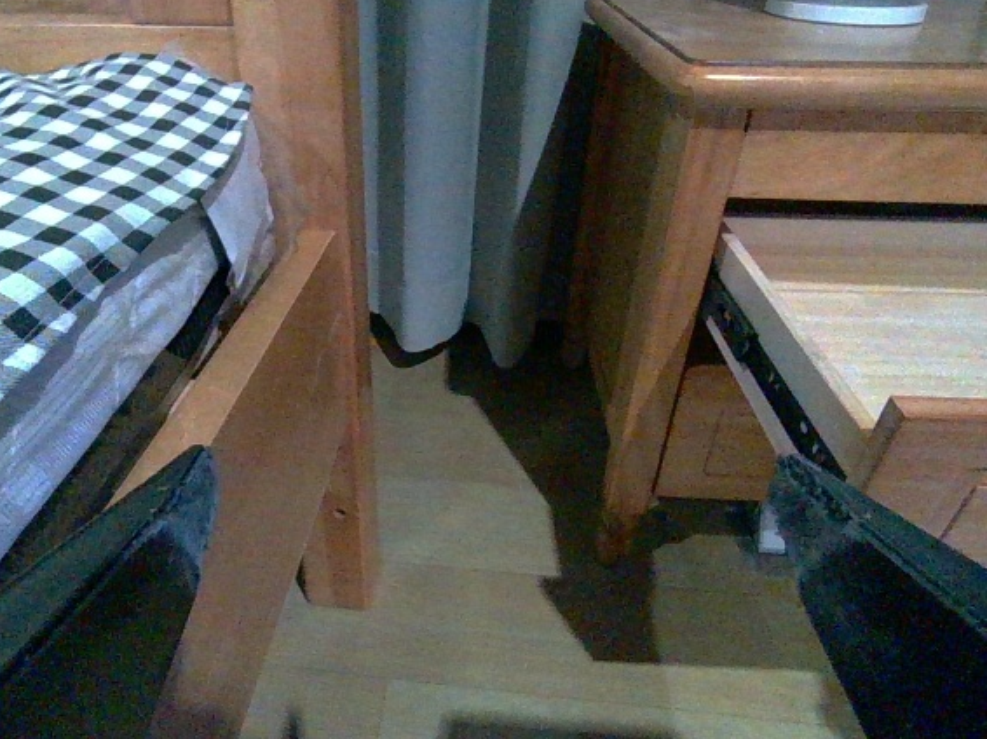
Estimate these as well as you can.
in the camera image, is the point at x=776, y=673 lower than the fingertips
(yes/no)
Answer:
Yes
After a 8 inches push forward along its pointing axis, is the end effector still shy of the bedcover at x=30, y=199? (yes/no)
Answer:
No
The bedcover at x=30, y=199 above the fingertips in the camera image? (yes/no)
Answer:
Yes
